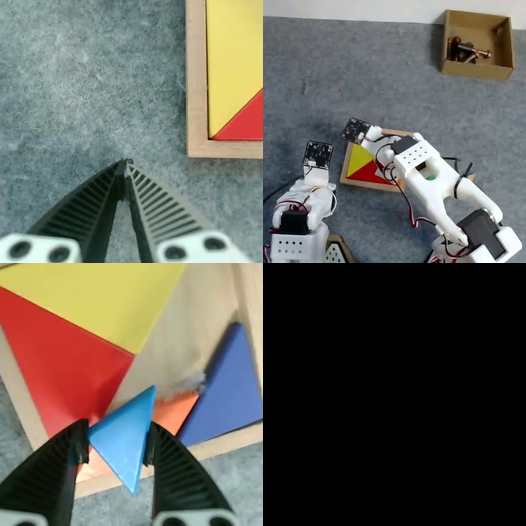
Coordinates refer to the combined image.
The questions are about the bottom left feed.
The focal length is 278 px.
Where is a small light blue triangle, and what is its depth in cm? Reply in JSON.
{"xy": [123, 439], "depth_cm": 11.2}
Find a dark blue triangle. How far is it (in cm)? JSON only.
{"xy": [225, 390], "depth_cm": 13.0}
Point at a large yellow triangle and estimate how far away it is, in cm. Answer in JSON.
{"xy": [105, 285], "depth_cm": 11.3}
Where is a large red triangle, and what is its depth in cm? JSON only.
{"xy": [55, 366], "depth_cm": 11.8}
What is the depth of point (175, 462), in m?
0.096
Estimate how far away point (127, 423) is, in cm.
11.2
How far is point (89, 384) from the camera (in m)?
0.122
